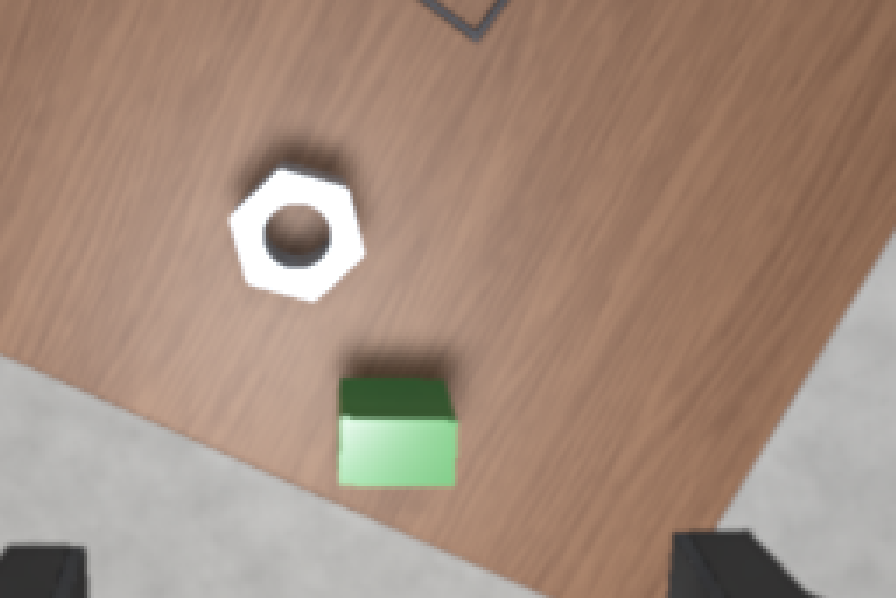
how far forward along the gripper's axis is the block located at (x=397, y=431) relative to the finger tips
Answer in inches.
About 7.2 in
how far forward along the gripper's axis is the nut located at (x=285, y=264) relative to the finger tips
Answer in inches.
About 8.2 in
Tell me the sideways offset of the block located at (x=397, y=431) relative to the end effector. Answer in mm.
19 mm to the right
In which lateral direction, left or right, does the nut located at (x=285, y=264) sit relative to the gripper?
Left
